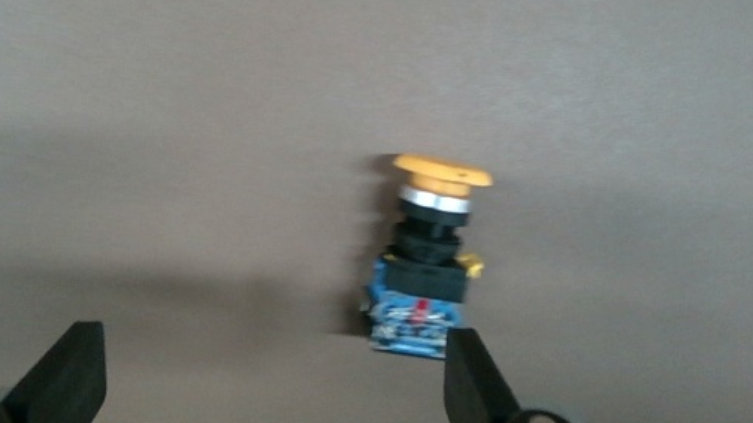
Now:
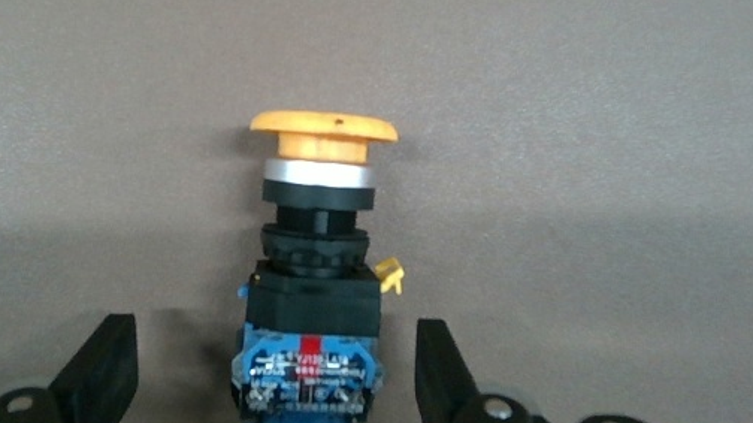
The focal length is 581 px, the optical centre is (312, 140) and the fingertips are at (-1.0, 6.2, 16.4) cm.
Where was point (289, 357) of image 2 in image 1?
[409, 309]
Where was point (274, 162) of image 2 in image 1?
[408, 188]
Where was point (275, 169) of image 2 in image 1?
[408, 193]
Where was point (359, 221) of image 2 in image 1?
[457, 231]
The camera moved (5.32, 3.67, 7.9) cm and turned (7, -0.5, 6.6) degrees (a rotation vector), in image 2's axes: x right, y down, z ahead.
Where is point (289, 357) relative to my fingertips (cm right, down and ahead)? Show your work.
Same point in image 1: (409, 309)
Lens distortion: small
Without the rotation = (409, 309) rotated by (-7, 0.5, -6.6) degrees = (442, 376)
Disparity in x = 442 - 289 = 153 px
Pixels from centre = 442 - 312 = 130 px
Depth = (focal length * move right - pixels from centre * move ahead) / disparity = (581 * 5.32 - 130 * 7.9) / 153 = (3090.92 - 1027) / 153 = 2063.92 / 153 = 13.5 cm
Right of the camera = (x - centre x) * depth / focal length = (289 - 312) * 13.5 / 581 = -0.5 cm
Down from the camera = (y - centre y) * depth / focal length = (357 - 140) * 13.5 / 581 = 5.0 cm
From the fingertips = (right, down, depth) - fingertips = (-0.5, 5.0, 13.5) - (-1.0, 6.2, 16.4) = (0.5, -1.2, -2.9) cm
Between the fingers? maybe
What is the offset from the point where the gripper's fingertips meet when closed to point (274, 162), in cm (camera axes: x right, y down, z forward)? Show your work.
Same point in image 1: (408, 188)
Lens distortion: small
Without the rotation = (408, 188) rotated by (-7, 0.5, -6.6) degrees = (424, 249)
Disparity in x = 424 - 274 = 150 px
Pixels from centre = 424 - 312 = 112 px
Depth = (focal length * move right - pixels from centre * move ahead) / disparity = (581 * 5.32 - 112 * 7.9) / 150 = (3090.92 - 884.8) / 150 = 2206.12 / 150 = 14.7 cm
Right of the camera = (x - centre x) * depth / focal length = (274 - 312) * 14.7 / 581 = -1.0 cm
Down from the camera = (y - centre y) * depth / focal length = (162 - 140) * 14.7 / 581 = 0.6 cm
From the fingertips = (right, down, depth) - fingertips = (-1.0, 0.6, 14.7) - (-1.0, 6.2, 16.4) = (0.0, -5.6, -1.7) cm
Between the fingers? no
